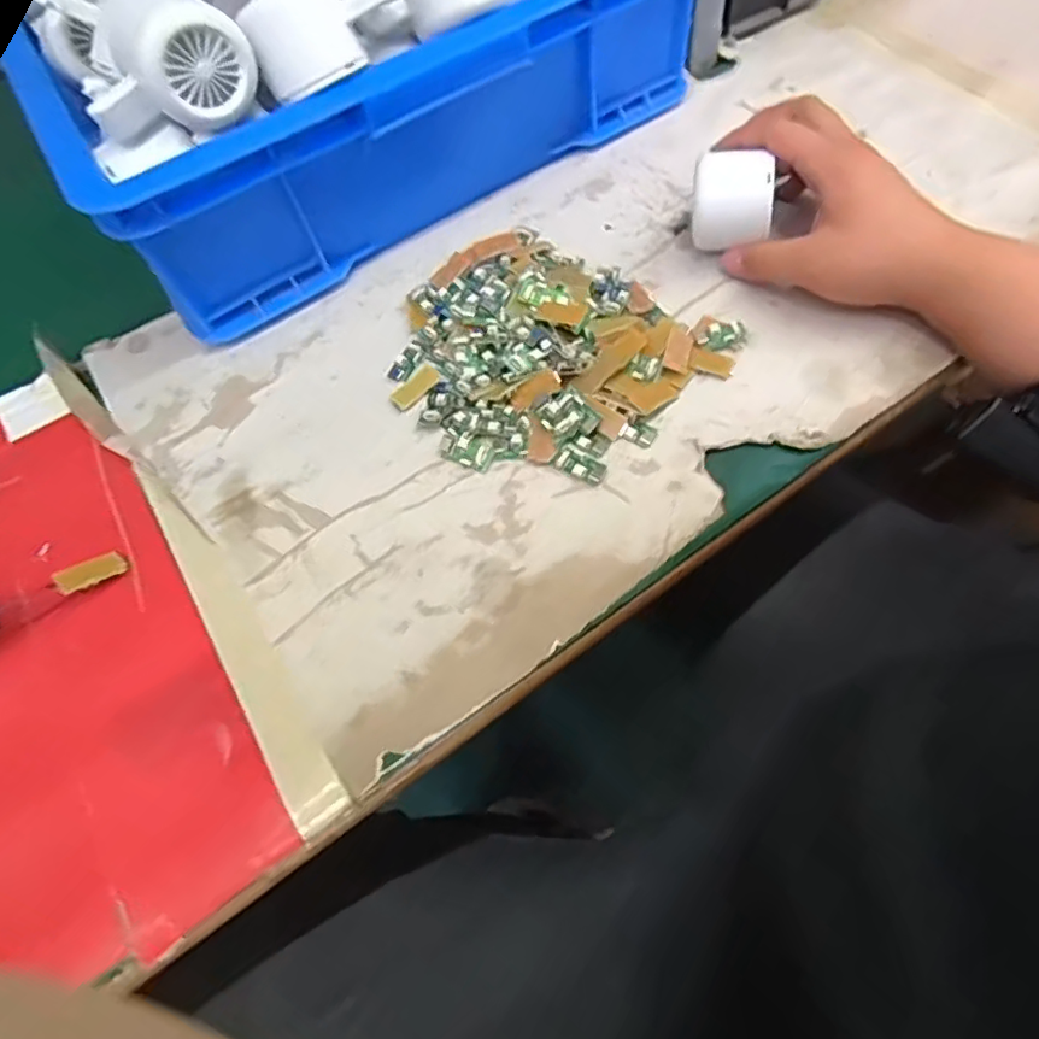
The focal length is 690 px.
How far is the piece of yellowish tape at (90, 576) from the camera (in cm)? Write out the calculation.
Edge pixels: (54, 588), (127, 559)
Real span ≈ 4.2 cm
Apparent span = √((127 - 54)² + (588 - 559)²) = 79 px
Depth = focal length · real span / apparent span = 690 · 4.2 / 79 = 36.7 cm
